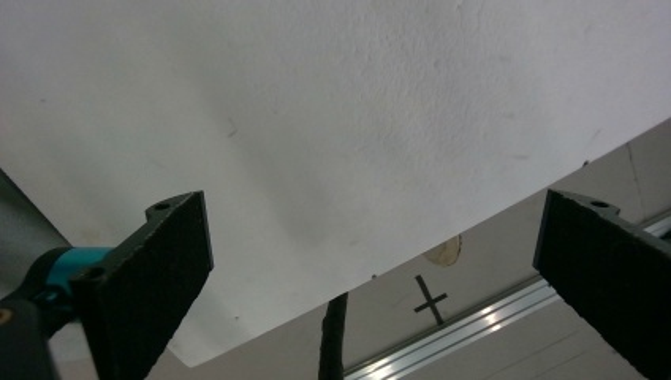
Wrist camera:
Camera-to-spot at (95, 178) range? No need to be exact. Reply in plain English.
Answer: About 6 inches from the camera.
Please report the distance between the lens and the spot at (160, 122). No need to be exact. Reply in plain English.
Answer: Around 6 inches.
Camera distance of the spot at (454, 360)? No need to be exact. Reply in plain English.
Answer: It's roughly 34 inches from the lens.
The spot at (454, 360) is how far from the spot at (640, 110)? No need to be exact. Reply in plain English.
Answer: Straight line: 33 inches.
